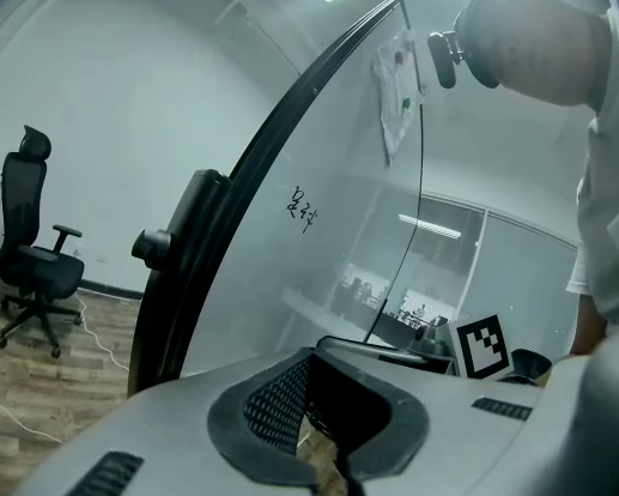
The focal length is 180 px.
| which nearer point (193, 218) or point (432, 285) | Point (193, 218). |
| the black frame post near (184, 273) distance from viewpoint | 0.10 metres. |
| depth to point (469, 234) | 1.45 metres. |
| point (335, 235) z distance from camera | 0.25 metres. |
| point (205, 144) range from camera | 1.61 metres. |
